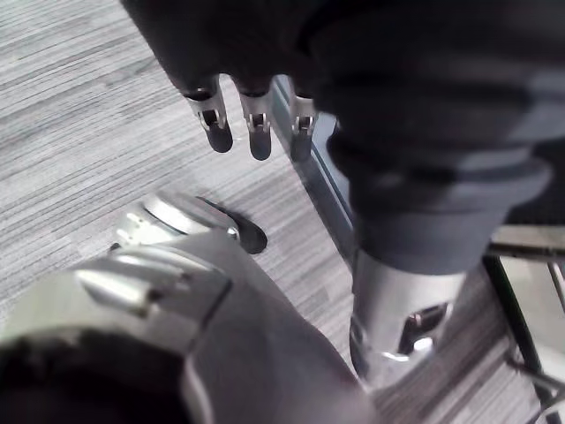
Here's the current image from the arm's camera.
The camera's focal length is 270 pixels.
Can you estimate how far the spot at (485, 238) is from the spot at (8, 117)? I need it in millimetres. Return JSON.
Answer:
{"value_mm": 693}
The spot at (375, 158) — depth? I need it in millimetres. Return JSON.
Answer:
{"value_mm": 65}
Give an estimate of the distance between the spot at (506, 168) and the spot at (257, 45). I need it in millimetres. Return JSON.
Answer:
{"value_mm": 69}
The spot at (257, 45) closer than the spot at (259, 292)? Return JSON.
Answer:
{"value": true}
Find the distance between the spot at (485, 238) and the camera. I need it in millimetres. Return JSON.
Answer:
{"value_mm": 72}
So how much further back is the spot at (8, 117) than the spot at (506, 168), then? I need it in millimetres. Return JSON.
Answer:
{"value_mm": 400}
